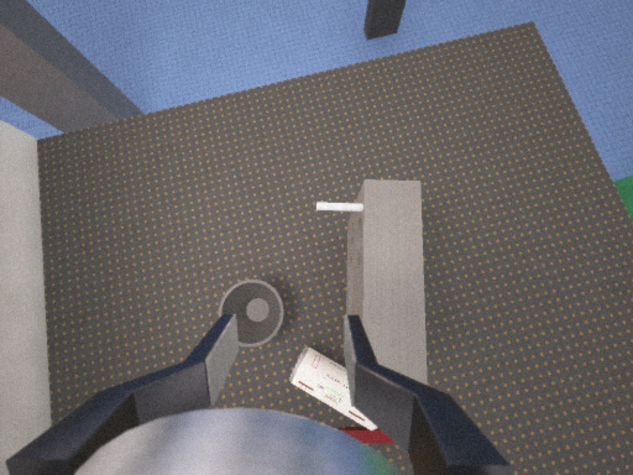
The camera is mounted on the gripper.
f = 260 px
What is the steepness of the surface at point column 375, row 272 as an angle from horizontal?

approximately 0 deg

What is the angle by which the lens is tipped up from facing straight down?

approximately 11 deg

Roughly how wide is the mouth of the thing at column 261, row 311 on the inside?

approximately 3.4 inches

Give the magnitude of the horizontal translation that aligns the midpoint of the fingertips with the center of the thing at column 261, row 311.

approximately 3.7 inches

